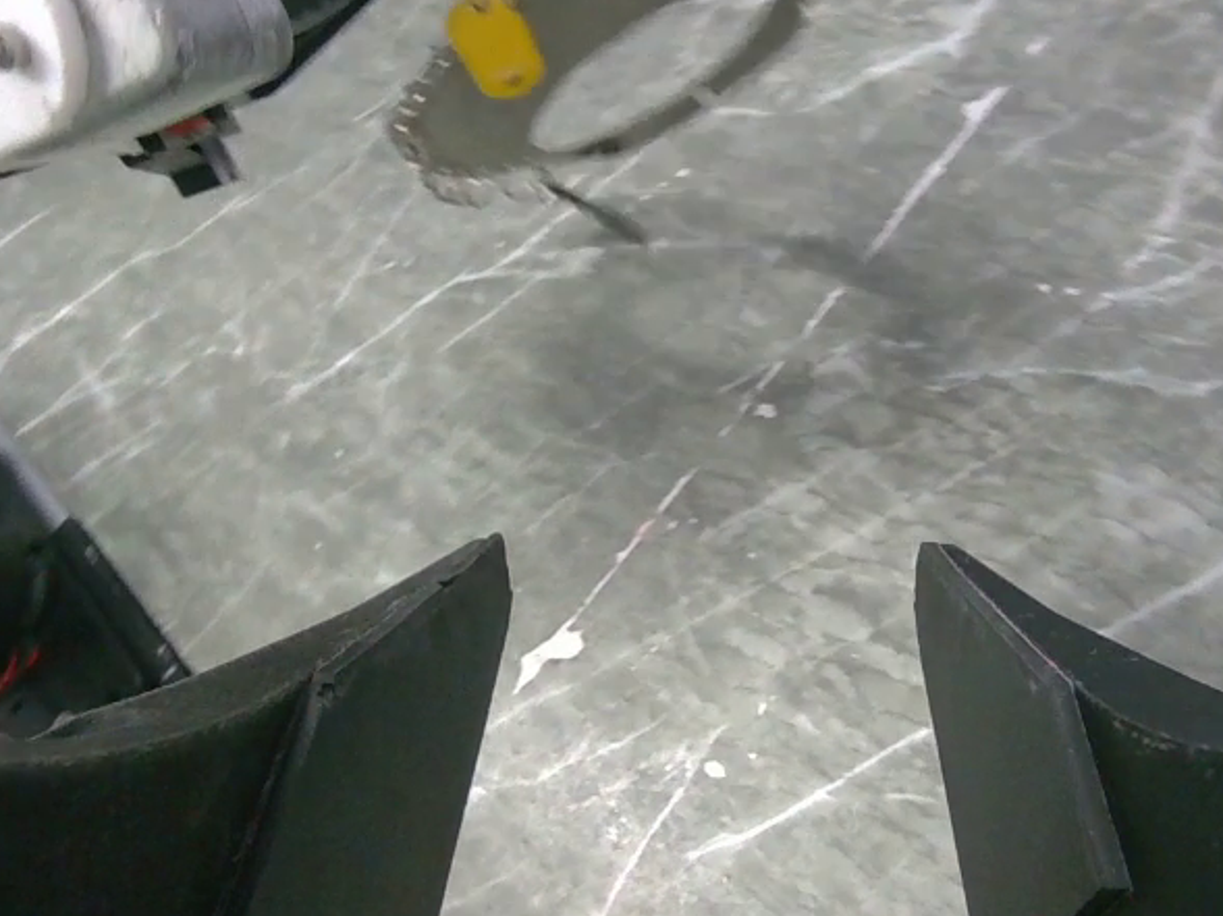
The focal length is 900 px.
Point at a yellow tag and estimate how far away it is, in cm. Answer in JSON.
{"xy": [488, 28], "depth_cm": 26.5}
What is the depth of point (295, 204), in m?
0.482
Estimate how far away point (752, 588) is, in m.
0.354
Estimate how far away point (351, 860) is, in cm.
8.9
